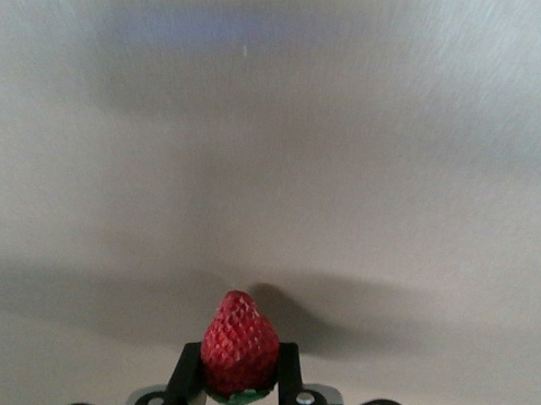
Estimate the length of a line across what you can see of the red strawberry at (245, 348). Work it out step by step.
Actual span ≈ 2.6 cm
Edges: (203, 342), (277, 353)
Span in pixels = sqrt((277 - 203)^2 + (353 - 342)^2) = 75 px
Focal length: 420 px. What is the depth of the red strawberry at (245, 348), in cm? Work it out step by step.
Depth = focal length * actual span / span in pixels = 420 * 2.6 / 75 = 14.6 cm
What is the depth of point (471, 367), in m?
0.157
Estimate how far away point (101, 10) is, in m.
0.127
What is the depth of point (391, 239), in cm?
14.2
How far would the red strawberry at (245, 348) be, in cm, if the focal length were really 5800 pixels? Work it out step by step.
Depth = focal length * actual span / span in pixels = 5800 * 2.6 / 75 = 201.1 cm
